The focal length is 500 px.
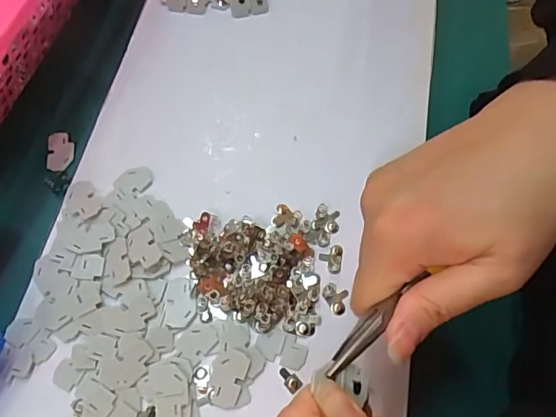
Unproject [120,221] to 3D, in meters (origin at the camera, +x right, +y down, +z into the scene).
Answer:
(-0.089, 0.008, 0.280)

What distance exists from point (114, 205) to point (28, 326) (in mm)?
77

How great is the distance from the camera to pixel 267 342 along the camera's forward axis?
258 millimetres

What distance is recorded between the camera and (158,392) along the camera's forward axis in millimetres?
242

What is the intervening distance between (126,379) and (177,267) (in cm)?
6.2

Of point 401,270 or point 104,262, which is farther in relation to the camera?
point 104,262

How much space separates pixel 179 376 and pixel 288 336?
0.190 ft

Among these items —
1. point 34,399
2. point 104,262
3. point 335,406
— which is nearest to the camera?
point 335,406

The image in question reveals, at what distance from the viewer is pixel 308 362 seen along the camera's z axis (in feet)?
0.840

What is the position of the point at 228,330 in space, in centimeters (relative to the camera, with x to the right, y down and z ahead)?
(-2.6, 6.4, 25.9)

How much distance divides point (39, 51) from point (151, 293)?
0.189 meters

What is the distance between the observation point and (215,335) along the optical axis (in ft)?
0.843

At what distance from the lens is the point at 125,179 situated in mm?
290

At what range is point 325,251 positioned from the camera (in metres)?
0.281

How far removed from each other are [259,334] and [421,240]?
0.103m

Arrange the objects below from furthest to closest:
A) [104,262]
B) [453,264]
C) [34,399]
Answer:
[104,262], [34,399], [453,264]

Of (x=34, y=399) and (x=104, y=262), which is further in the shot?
(x=104, y=262)

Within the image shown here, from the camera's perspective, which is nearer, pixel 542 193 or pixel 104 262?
pixel 542 193

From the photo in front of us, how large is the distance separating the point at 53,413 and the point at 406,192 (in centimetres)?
19.8

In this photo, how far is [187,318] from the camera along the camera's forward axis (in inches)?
10.24

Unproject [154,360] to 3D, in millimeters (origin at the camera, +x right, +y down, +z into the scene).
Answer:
(-62, 76, 251)

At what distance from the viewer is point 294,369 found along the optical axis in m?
0.254

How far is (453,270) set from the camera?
0.665 feet
